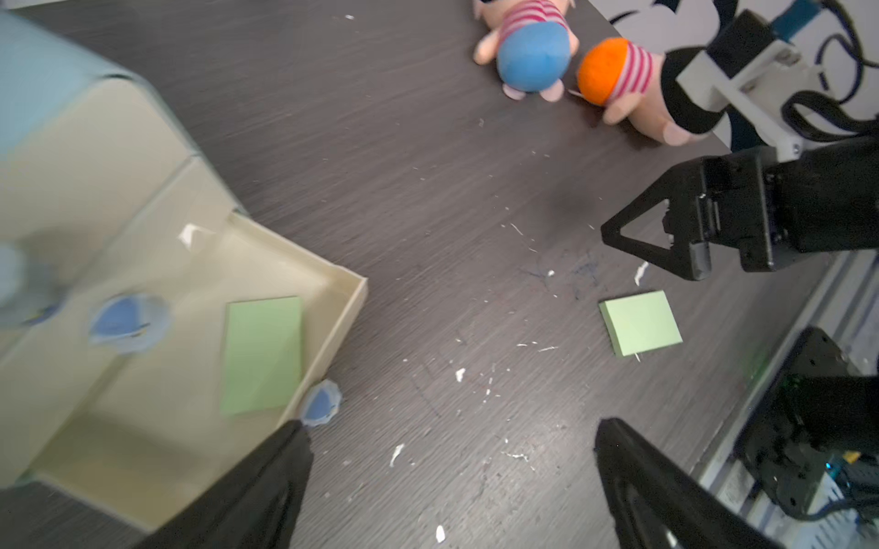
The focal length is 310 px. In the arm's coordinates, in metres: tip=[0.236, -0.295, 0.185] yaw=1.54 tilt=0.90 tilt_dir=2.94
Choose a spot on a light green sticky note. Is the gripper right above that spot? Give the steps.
Light green sticky note: pixel (262, 355)
Where the gripper would land: (404, 419)
Offset right in the picture ~ -0.113 m
Offset up in the picture ~ 0.045 m
Picture right, in the arm's axes = (cos(yaw), sin(yaw)) = (cos(1.54), sin(1.54)) = (0.031, 1.000)
Picture up, in the arm's axes = (-sin(yaw), cos(yaw)) = (-1.000, 0.031)
Move = offset right * picture right + offset up * picture up = -0.113 * (0.031, 1.000) + 0.045 * (-1.000, 0.031) = (-0.049, -0.112) m
New position = tip + move = (0.236, -0.295) + (-0.049, -0.112) = (0.187, -0.407) m
Length of the move = sqrt((-0.049)**2 + (-0.112)**2) = 0.122 m
Lined up (within 0.02 m)? 0.122 >= 0.02, so no
